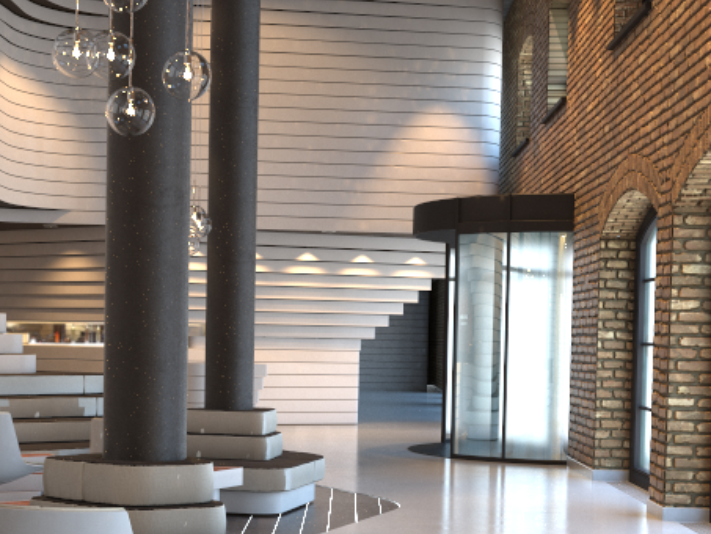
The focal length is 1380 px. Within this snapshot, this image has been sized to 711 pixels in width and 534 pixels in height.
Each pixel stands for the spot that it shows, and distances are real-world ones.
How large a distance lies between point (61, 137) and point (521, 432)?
290 inches

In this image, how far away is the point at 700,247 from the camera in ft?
33.2

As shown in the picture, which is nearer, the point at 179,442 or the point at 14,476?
the point at 179,442

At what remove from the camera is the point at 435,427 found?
65.7 feet

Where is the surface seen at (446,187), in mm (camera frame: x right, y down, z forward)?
(1213, -1053, 19136)

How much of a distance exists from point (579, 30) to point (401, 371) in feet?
71.4

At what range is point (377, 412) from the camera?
78.8ft

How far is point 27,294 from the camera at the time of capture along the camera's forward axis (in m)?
19.3

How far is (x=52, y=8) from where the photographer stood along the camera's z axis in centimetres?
1776

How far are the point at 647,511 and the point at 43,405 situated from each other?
4.88 metres

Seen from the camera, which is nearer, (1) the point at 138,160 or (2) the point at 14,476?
(1) the point at 138,160

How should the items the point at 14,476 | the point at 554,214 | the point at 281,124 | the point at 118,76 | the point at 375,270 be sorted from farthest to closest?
the point at 375,270 → the point at 281,124 → the point at 554,214 → the point at 14,476 → the point at 118,76

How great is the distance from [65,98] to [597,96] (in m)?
7.58

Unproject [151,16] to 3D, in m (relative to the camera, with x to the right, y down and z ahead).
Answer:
(-0.88, -1.07, 6.02)

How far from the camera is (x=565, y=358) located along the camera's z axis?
1441cm

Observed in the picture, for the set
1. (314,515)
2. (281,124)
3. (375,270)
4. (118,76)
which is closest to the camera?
(118,76)

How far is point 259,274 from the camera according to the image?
1941cm

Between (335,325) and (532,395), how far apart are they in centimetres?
672

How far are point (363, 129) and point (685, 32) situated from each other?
9172 millimetres

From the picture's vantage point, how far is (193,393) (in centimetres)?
1824

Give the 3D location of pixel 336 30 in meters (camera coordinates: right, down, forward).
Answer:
(-0.27, -3.12, 18.87)

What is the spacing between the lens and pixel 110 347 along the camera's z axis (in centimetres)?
601

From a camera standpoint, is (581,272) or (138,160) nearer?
(138,160)
